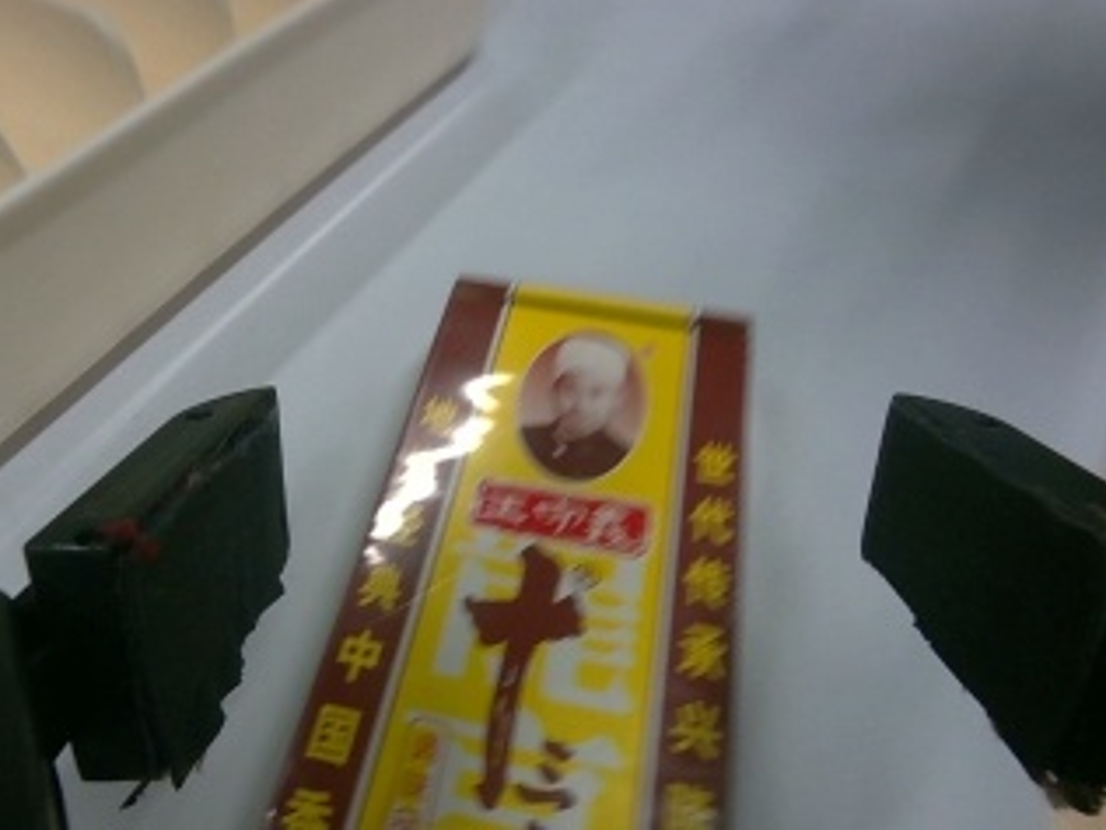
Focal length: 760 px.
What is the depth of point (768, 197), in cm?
20.3
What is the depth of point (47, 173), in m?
0.128
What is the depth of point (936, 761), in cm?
11.9
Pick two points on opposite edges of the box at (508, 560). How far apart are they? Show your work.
Real size ≈ 5.6 cm
Edge pixels: (362, 554), (737, 570)
Size in the image = √((737 - 362)² + (570 - 554)²) = 375 px
